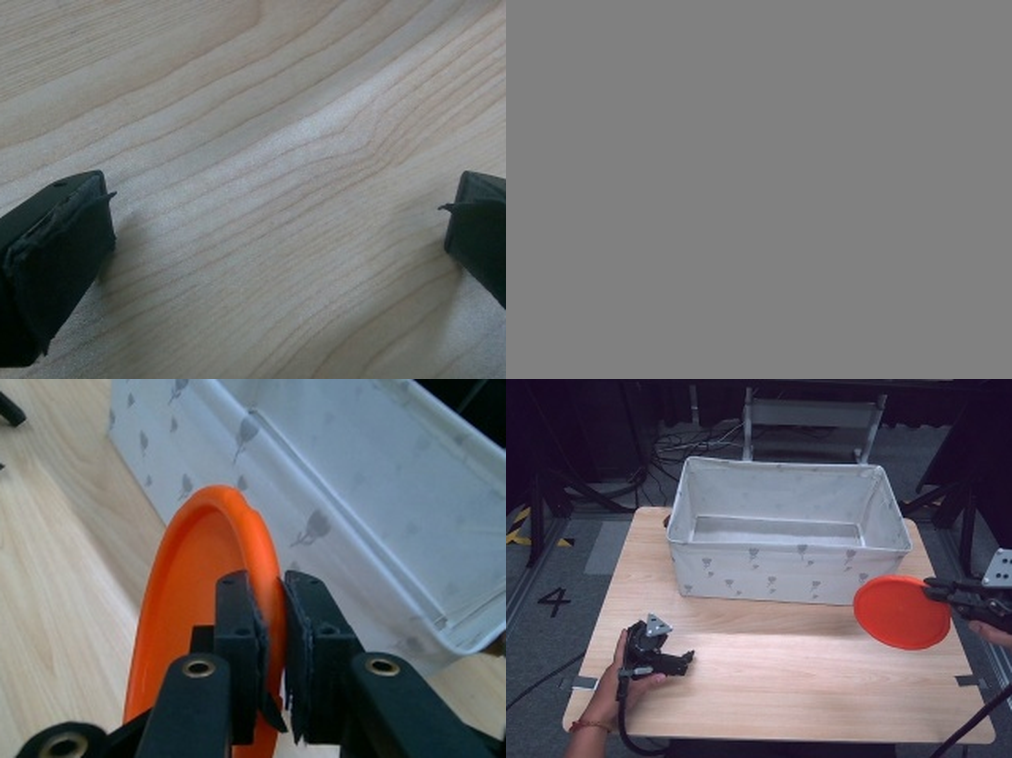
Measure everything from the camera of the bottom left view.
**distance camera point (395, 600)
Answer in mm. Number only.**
240

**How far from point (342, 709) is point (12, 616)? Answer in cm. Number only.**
36.0

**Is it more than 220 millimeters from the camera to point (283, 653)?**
no

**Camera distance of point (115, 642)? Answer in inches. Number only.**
14.4

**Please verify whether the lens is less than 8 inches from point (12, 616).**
no

